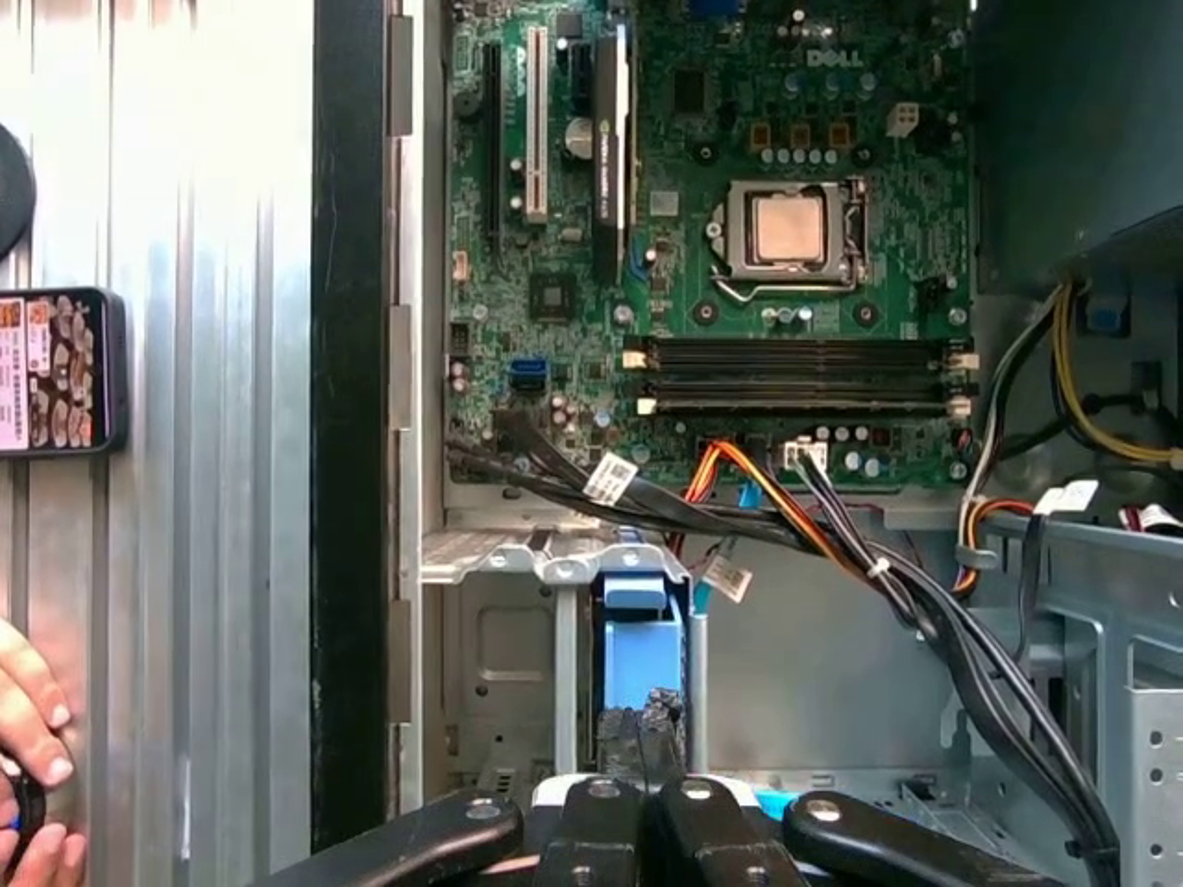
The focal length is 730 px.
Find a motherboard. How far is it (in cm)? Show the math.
Pixel: (708, 194)
Edges: (451, 245), (967, 245)
Span in the image = 967 - 451 = 516 px
Actual span ≈ 24.1 cm
Distance from the camera = focal length · actual span / span in the image = 730 · 24.1 / 516 = 34.1 cm
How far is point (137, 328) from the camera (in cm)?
35.2
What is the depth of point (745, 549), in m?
0.357
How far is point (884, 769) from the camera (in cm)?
35.8
